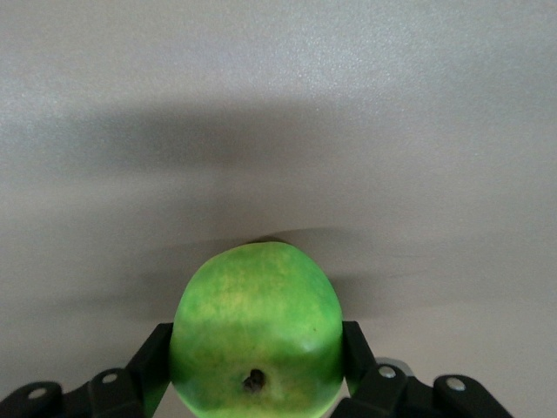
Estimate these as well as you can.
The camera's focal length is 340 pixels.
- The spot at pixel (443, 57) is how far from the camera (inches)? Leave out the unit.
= 5.8
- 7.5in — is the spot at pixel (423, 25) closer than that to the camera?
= yes
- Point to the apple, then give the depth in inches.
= (258, 340), 4.7in
